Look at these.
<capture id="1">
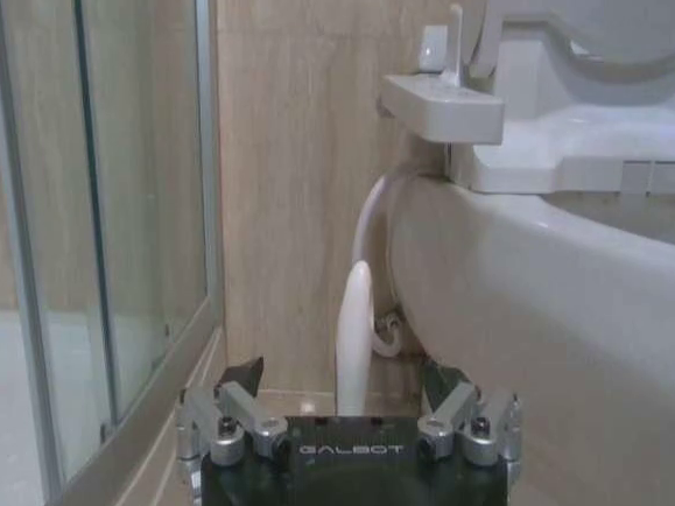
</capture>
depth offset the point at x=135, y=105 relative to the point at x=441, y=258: 88 millimetres.
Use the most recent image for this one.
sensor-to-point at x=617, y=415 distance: 278 millimetres.
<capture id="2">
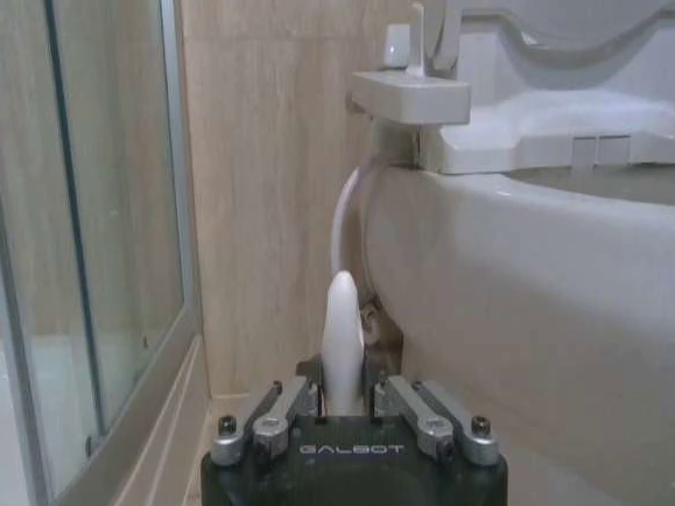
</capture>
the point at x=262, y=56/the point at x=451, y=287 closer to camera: The point at x=451, y=287.
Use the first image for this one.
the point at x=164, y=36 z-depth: 634 millimetres.
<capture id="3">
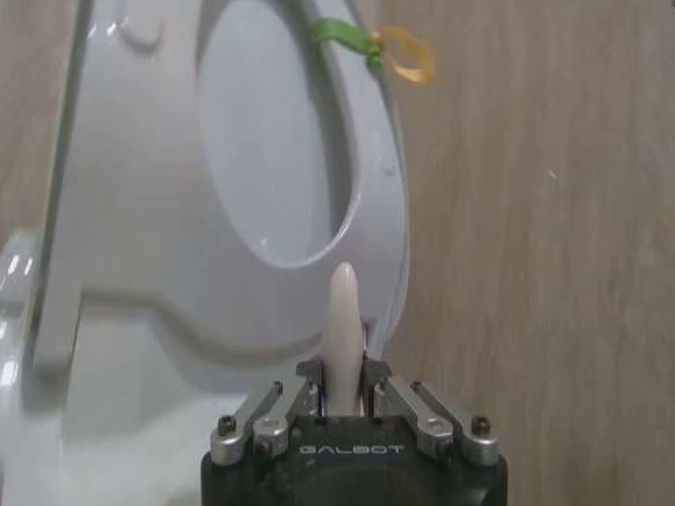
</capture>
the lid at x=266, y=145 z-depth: 453 millimetres.
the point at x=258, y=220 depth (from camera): 433 millimetres.
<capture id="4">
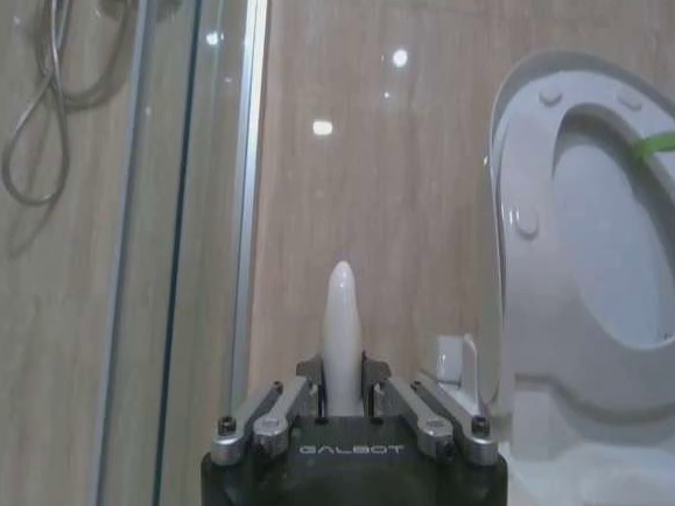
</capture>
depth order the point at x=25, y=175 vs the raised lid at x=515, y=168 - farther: The point at x=25, y=175.
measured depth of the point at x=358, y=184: 875 millimetres.
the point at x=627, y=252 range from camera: 615 millimetres.
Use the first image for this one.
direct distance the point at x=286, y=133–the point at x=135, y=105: 261 millimetres.
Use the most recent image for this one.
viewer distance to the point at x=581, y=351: 499 millimetres.
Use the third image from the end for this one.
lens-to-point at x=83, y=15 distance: 486 millimetres.
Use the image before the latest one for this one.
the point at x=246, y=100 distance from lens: 440 millimetres.
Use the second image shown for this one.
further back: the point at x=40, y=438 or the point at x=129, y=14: The point at x=129, y=14.
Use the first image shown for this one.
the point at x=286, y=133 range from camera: 722 millimetres.
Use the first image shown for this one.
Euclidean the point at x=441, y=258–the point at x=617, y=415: 231 millimetres.
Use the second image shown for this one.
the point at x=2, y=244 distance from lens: 335 millimetres.
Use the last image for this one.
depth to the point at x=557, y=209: 623 millimetres.
